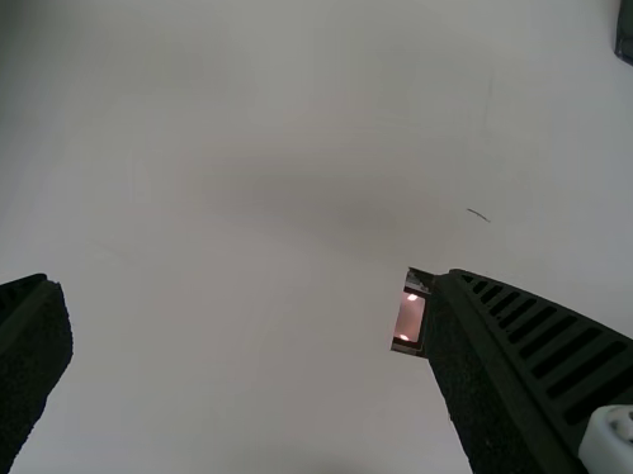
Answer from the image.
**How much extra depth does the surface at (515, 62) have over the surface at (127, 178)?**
by 13.0 cm

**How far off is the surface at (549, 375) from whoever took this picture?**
Roughly 8.2 cm from the viewpoint.

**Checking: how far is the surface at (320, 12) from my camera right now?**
The surface at (320, 12) sits about 34.9 cm away.

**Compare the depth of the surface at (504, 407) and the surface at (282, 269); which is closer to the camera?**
That's the surface at (504, 407).

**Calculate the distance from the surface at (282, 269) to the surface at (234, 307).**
Roughly 4.0 cm.

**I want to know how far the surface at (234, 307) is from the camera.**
The depth is 30.4 cm.

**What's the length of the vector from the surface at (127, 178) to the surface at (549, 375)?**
About 25.9 cm.

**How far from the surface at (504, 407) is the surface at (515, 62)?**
Just about 40.0 cm.

